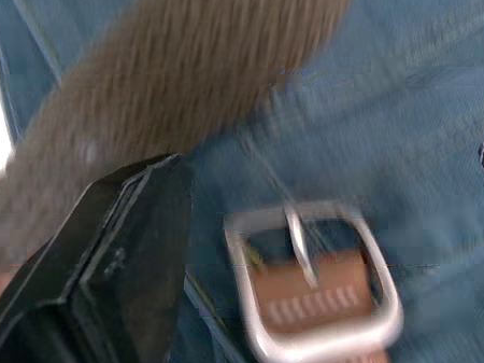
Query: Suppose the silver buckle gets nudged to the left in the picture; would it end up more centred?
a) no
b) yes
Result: b
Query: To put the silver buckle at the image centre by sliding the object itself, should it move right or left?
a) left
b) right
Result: a
